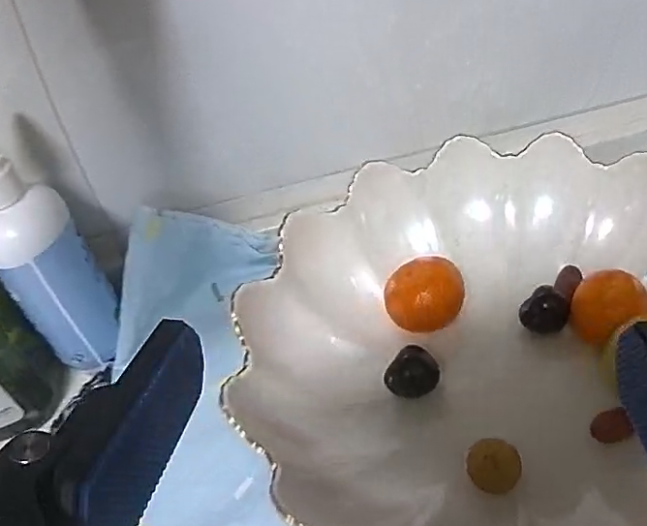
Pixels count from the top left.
**Question:** Can you tell how far the spot at (198, 15) is from the camera?
**Answer:** about 30.2 centimeters

**Question:** Can you tell how far the spot at (246, 508) is from the camera?
**Answer:** about 29.2 centimeters

**Question:** Can you tell how far the spot at (246, 291) is from the camera?
**Answer:** about 30.9 centimeters

**Question:** Can you tell how far the spot at (358, 262) is from the camera?
**Answer:** about 36.1 centimeters

**Question:** Can you tell how far the spot at (118, 159) is from the camera?
**Answer:** about 35.5 centimeters

**Question:** Can you tell how far the spot at (32, 219) is from the camera?
**Answer:** about 30.5 centimeters

**Question:** Camera-to-spot at (386, 241) range?
**Answer:** about 36.6 centimeters

